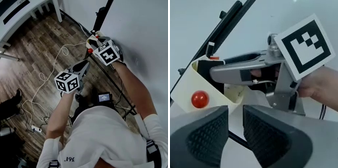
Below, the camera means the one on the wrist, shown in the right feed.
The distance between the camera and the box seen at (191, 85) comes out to 190 mm.
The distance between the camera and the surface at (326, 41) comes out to 118 mm.
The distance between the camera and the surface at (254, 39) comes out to 282 mm.
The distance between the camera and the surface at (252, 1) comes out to 257 mm.
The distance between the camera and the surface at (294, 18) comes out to 279 mm.
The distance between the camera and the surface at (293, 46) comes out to 125 mm.
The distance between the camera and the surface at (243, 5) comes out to 257 mm.
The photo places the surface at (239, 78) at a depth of 167 mm.
